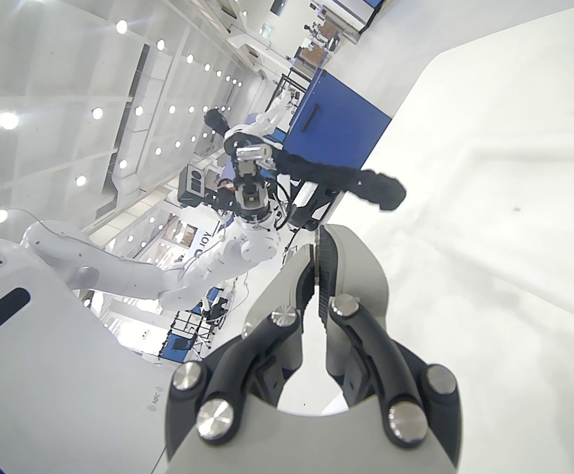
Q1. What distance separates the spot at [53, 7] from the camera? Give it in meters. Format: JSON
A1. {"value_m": 2.750}

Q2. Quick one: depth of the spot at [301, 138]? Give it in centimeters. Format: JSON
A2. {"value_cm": 129.6}

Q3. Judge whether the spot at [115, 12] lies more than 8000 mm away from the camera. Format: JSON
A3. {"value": false}

